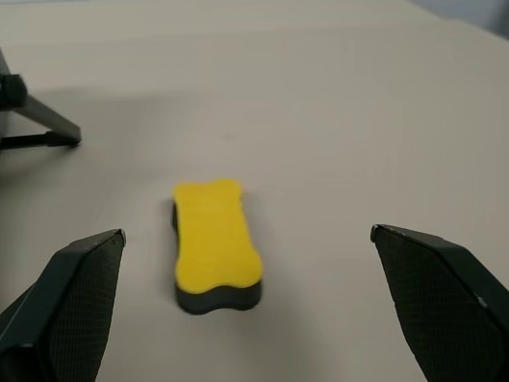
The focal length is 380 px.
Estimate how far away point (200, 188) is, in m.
0.21
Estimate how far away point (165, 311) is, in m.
0.17
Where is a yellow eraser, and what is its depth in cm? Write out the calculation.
Location: (217, 262)
Endpoints: (179, 249), (251, 243)
Size in the image = sqrt((251 - 179)**2 + (249 - 243)**2) = 72 px
Real size ~ 3.4 cm
Distance from the camera = focal length * real size / size in the image = 380 * 3.4 / 72 = 17.9 cm
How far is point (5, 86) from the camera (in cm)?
14.5
